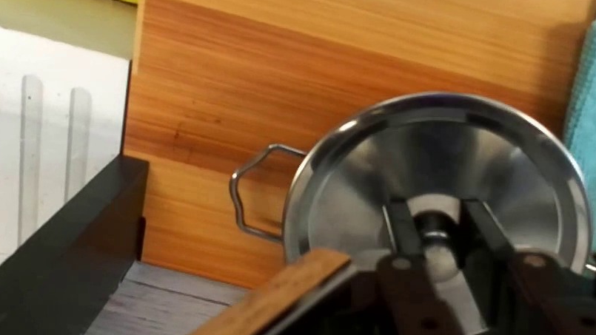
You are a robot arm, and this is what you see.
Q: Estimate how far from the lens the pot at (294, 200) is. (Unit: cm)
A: 17.5 cm
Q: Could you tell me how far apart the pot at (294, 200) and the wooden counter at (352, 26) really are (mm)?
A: 65 mm
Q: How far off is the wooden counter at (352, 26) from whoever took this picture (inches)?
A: 7.5 in
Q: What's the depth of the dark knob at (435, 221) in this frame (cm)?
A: 16.5 cm
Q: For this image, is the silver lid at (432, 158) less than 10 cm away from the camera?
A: no
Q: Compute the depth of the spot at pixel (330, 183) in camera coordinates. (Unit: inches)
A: 6.9 in
